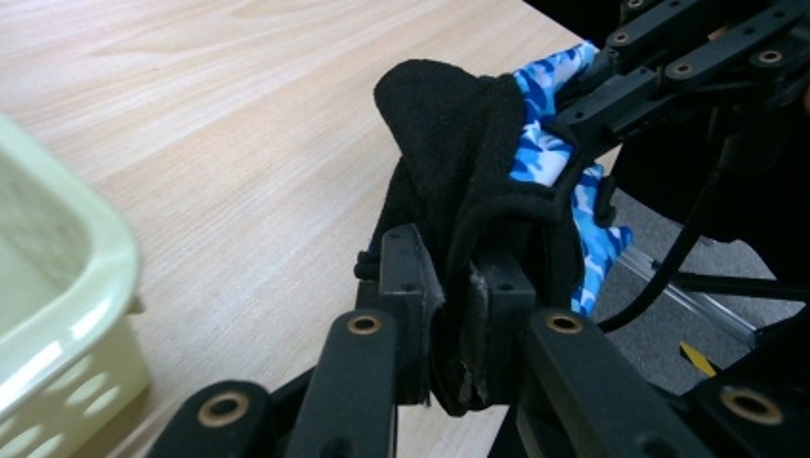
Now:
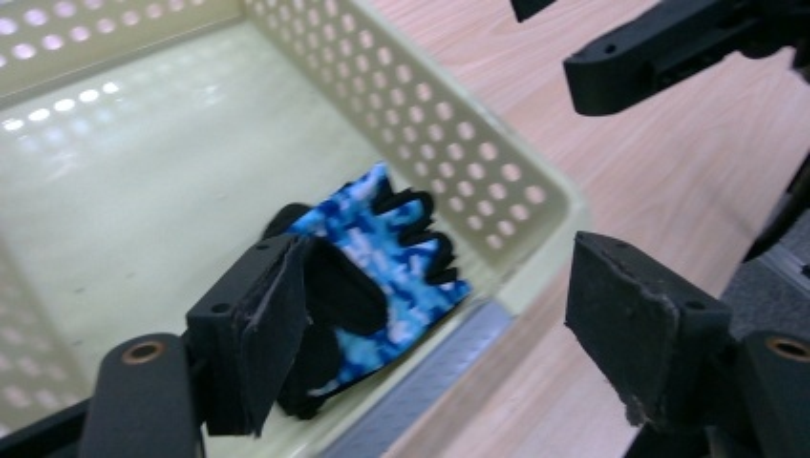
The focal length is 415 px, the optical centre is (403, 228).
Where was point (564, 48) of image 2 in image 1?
[337, 36]
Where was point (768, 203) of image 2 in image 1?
hidden
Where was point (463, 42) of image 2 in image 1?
[184, 24]
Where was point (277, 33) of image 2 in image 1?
out of view
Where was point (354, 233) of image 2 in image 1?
out of view
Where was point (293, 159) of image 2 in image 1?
out of view
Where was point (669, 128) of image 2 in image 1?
hidden
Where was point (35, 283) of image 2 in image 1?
out of view
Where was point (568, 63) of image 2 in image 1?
moved
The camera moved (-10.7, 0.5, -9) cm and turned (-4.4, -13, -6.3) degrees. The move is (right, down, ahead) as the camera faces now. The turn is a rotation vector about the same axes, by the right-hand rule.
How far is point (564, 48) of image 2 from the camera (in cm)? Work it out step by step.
Same point in image 1: (337, 36)
Lens distortion: small
Without the rotation = (337, 36) rotated by (4.4, 13, 6.3) degrees = (455, -4)
Shift in x = 455 - 564 = -109 px
Pixels from centre = 455 - 403 = 52 px
Depth = (focal length · move right - pixels from centre · move ahead) / shift = (415 · (-10.7) - 52 · (-9)) / (-109) = (-4440.5 - (-468)) / (-109) = -3972.5 / (-109) = 36.4 cm
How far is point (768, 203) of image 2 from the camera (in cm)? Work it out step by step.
Same point in image 1: hidden, so can't triangulate
Depth ≈ 30.9 cm
